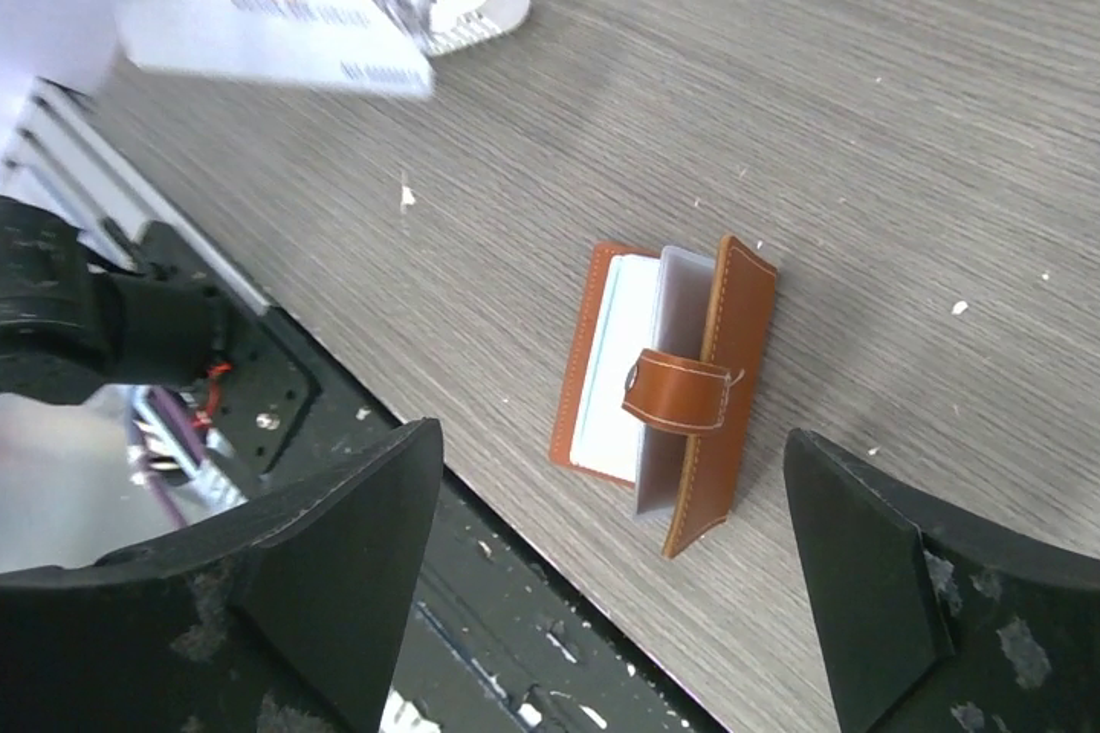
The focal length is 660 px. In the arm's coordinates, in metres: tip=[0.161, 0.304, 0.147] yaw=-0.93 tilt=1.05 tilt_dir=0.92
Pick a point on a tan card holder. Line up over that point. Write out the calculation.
Tan card holder: pixel (663, 391)
Where the gripper would land: (712, 442)
Offset right in the picture ~ -0.007 m
Offset up in the picture ~ 0.015 m
Picture right, in the arm's axes = (cos(yaw), sin(yaw)) = (cos(-0.93), sin(-0.93)) = (0.598, -0.802)
Picture up, in the arm's axes = (-sin(yaw), cos(yaw)) = (0.802, 0.598)
Move = offset right * picture right + offset up * picture up = -0.007 * (0.598, -0.802) + 0.015 * (0.802, 0.598) = (0.008, 0.015) m
Goal = tip + move = (0.161, 0.304) + (0.008, 0.015) = (0.169, 0.319) m
Distance to move = sqrt(0.008**2 + 0.015**2) = 0.017 m
Lined up before moving (within 0.02 m)? 0.017 < 0.02, so yes
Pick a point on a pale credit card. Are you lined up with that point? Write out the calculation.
Pale credit card: pixel (274, 54)
Where the gripper would land: (712, 442)
Offset right in the picture ~ -0.122 m
Offset up in the picture ~ 0.126 m
Picture right, in the arm's axes = (cos(yaw), sin(yaw)) = (cos(-0.93), sin(-0.93)) = (0.598, -0.802)
Picture up, in the arm's axes = (-sin(yaw), cos(yaw)) = (0.802, 0.598)
Move = offset right * picture right + offset up * picture up = -0.122 * (0.598, -0.802) + 0.126 * (0.802, 0.598) = (0.028, 0.173) m
Goal = tip + move = (0.161, 0.304) + (0.028, 0.173) = (0.189, 0.477) m
Distance to move = sqrt(0.028**2 + 0.173**2) = 0.175 m
Lined up (within 0.02 m)? 0.175 >= 0.02, so no
